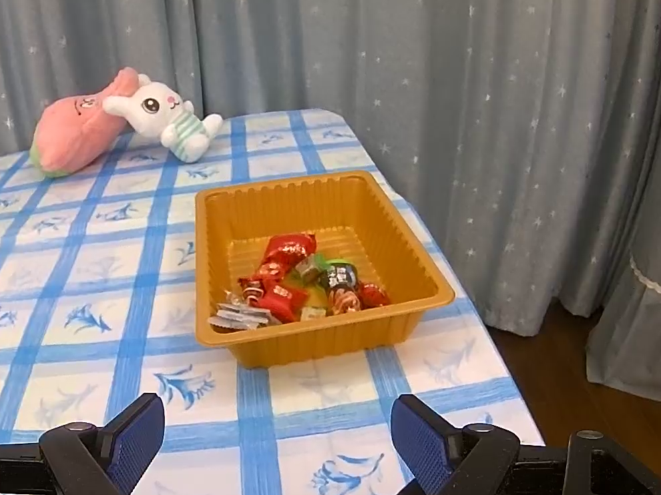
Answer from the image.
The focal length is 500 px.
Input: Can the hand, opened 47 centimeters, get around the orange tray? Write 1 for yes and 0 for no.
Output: 1
